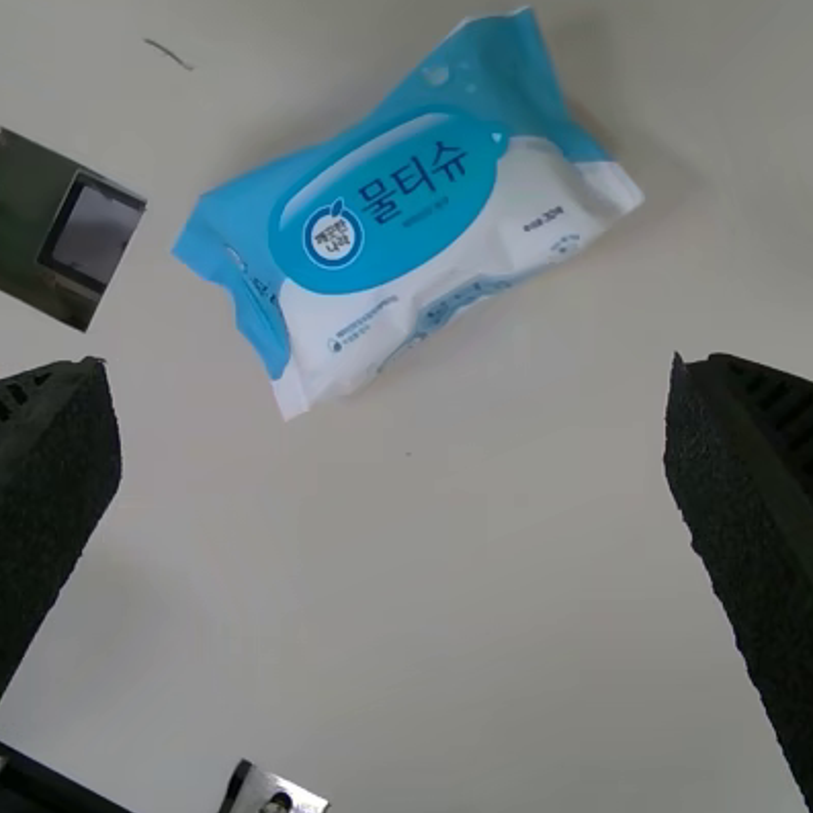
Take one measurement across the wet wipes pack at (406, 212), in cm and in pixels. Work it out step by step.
Physical span ≈ 14.1 cm
Edges: (237, 325), (565, 108)
Apparent span = √((565 - 237)² + (325 - 108)²) = 393 px
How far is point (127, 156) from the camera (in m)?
0.325
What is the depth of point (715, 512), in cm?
9.7
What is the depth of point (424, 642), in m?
0.310
